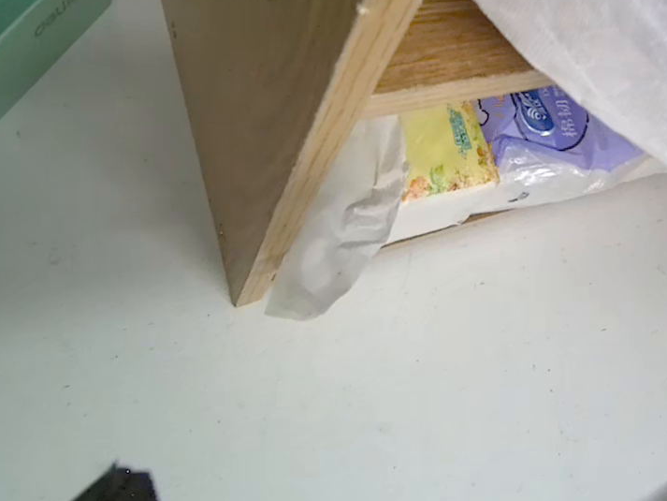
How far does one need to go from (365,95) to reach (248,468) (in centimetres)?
19.5

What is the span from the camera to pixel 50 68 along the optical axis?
1.001ft

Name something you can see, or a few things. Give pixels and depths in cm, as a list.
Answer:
- worktop [542, 324]: 32.2 cm

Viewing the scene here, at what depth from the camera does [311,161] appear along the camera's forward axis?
0.147 m

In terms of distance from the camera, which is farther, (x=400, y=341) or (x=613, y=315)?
(x=613, y=315)

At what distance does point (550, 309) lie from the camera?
12.79 inches

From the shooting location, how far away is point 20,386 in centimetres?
27.2

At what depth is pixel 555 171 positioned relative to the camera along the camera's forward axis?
0.888 feet

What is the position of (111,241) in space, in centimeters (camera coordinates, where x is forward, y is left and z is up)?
(29.1, 8.9, 0.6)

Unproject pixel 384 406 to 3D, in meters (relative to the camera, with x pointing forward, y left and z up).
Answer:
(0.296, -0.026, -0.063)

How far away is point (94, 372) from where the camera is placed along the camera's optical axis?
27.8 centimetres

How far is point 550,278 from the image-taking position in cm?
33.0

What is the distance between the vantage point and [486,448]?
0.301 metres

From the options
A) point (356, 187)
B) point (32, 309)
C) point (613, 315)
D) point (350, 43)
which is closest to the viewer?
point (350, 43)

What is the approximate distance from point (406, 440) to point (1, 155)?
20.5cm

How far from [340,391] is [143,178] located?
0.407 ft

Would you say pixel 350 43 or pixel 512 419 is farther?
pixel 512 419

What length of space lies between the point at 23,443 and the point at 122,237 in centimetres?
7.6
